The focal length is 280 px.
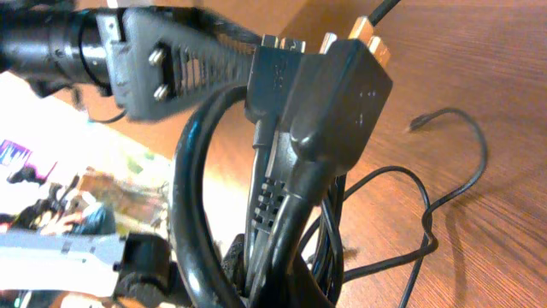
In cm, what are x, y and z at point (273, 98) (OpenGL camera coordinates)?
(0.1, 1.9, -9.9)

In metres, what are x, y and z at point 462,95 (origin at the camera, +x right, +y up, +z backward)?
(0.243, 0.073, -0.348)

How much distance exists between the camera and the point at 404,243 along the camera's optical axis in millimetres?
306

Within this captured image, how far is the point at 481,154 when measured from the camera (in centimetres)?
29.8

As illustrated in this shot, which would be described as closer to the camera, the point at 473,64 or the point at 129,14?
the point at 129,14

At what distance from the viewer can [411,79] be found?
418mm

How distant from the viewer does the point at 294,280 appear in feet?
0.216

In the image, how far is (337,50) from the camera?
7.7cm

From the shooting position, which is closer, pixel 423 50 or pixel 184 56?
pixel 184 56

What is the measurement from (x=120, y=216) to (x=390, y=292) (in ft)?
8.860

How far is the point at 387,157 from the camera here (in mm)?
377

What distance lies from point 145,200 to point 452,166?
2.724 meters

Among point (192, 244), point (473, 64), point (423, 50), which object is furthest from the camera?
point (423, 50)

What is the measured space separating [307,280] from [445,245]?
10.91 inches

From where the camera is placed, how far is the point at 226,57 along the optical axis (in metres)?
0.165

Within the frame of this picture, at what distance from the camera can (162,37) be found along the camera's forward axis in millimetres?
154

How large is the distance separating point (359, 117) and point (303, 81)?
1.9 cm

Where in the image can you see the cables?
(312, 190)
